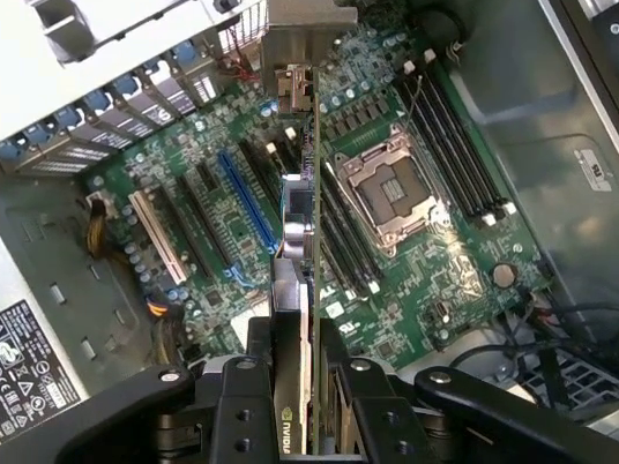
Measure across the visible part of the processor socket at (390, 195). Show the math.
Real size ≈ 8.2 cm
Edge pixels: (368, 149), (410, 234)
Apparent size = sqrt((410 - 368)^2 + (234 - 149)^2) = 95 px
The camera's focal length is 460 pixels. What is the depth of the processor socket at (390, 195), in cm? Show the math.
Distance from the camera = focal length * real size / apparent size = 460 * 8.2 / 95 = 39.7 cm
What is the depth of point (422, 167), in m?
0.395
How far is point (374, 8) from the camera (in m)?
0.395
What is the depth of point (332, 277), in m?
0.397
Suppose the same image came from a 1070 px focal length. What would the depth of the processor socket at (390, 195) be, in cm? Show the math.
Distance from the camera = focal length * real size / apparent size = 1070 * 8.2 / 95 = 92.4 cm
